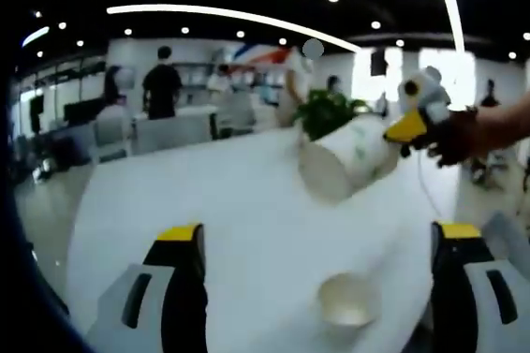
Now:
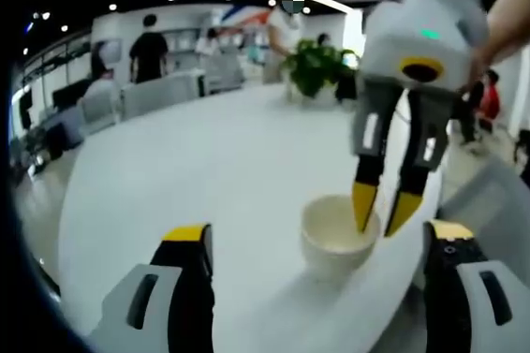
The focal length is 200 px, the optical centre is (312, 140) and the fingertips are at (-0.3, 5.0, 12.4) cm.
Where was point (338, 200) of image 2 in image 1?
[349, 275]
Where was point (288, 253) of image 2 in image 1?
[293, 298]
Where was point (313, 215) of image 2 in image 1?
[324, 290]
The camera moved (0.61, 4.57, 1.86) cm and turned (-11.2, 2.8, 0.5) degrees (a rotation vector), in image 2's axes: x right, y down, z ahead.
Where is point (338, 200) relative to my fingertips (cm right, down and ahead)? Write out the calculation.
Match in image 1: (349, 275)
Lens distortion: too large to triangulate
Depth ≈ 20.5 cm
Right of the camera ≈ 2.8 cm
Down from the camera ≈ 6.4 cm
From the fingertips = (right, down, depth) − fingertips = (2.8, 6.4, 20.5) − (-0.3, 5.0, 12.4) = (3.1, 1.4, 8.1) cm
Between the fingers? no
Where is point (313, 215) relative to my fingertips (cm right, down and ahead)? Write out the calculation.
Match in image 1: (324, 290)
Lens distortion: too large to triangulate
Depth ≈ 19.4 cm
Right of the camera ≈ 0.1 cm
Down from the camera ≈ 7.6 cm
From the fingertips = (right, down, depth) − fingertips = (0.1, 7.6, 19.4) − (-0.3, 5.0, 12.4) = (0.4, 2.6, 7.0) cm
Between the fingers? no
